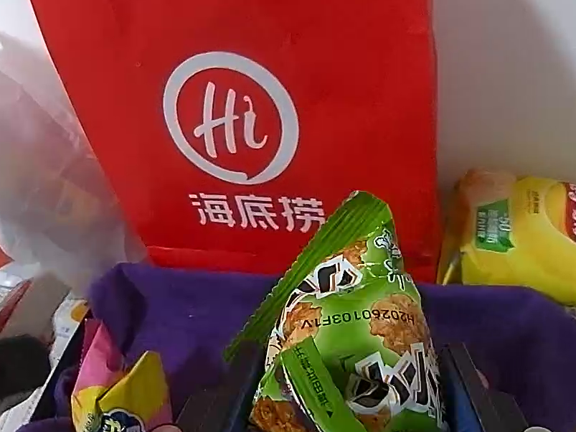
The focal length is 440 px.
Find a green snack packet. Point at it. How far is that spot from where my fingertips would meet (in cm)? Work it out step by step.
Where the fingertips would meet: at (356, 361), depth ~ 12.9 cm
Green snack packet: at (349, 397), depth ~ 8.6 cm
Ahead = object depth - fingertip depth = 8.6 - 12.9 = -4.3 cm
Right of the fingertips ~ -0.2 cm
Down from the fingertips ~ -0.4 cm
Distance = sqrt(ahead**2 + right**2 + down**2) = sqrt((-4.3)**2 + (-0.2)**2 + (-0.4)**2) = 4.3 cm
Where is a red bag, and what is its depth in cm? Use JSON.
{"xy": [245, 54], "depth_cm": 19.9}
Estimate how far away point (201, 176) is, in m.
0.263
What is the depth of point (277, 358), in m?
0.095
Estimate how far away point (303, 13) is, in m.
0.179
